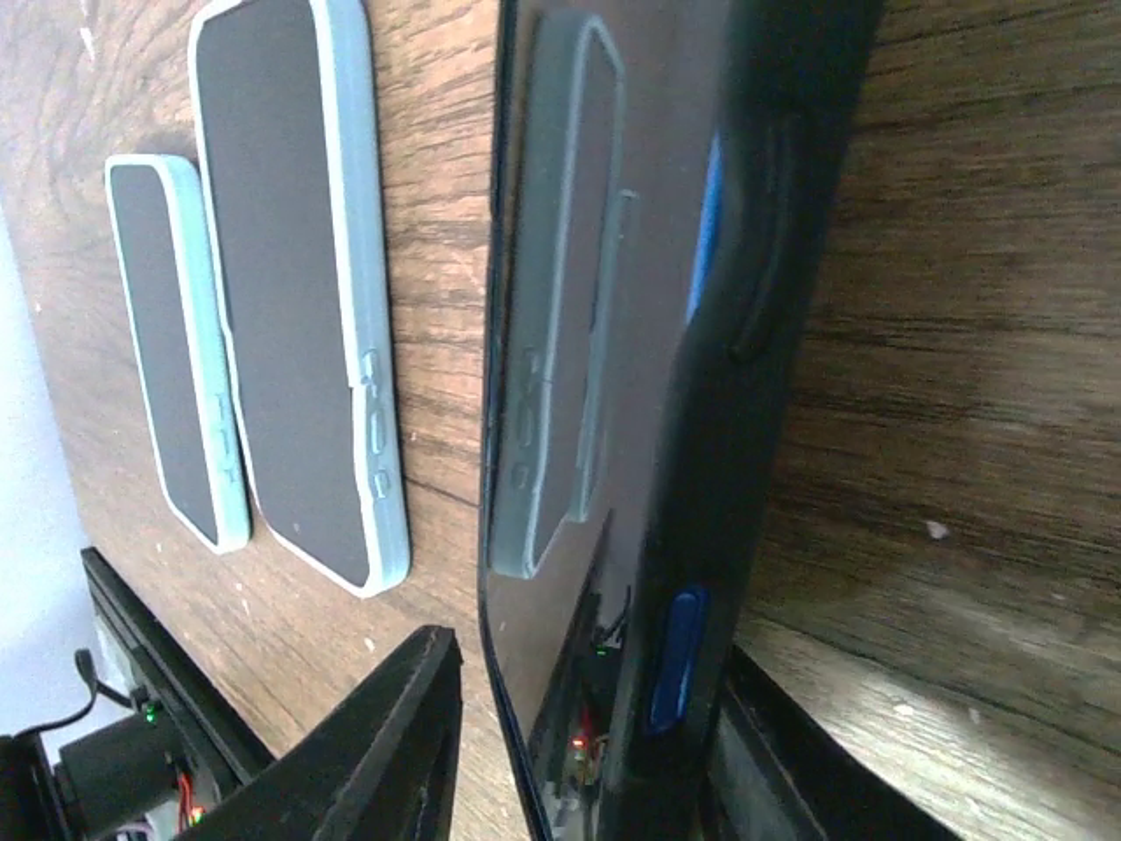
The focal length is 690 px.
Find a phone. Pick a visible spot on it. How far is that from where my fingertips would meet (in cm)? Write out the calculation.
Where the fingertips would meet: at (568, 667), depth ~ 9.5 cm
Phone: at (153, 191), depth ~ 23.5 cm
Forward = object depth - fingertip depth = 23.5 - 9.5 = 14.0 cm
Right of the fingertips ~ -14.2 cm
Down from the fingertips ~ -11.4 cm
Distance = sqrt(forward**2 + right**2 + down**2) = sqrt(14.0**2 + (-14.2)**2 + (-11.4)**2) = 23.0 cm
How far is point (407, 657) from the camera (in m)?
0.079
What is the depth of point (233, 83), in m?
0.173
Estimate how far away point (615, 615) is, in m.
0.080
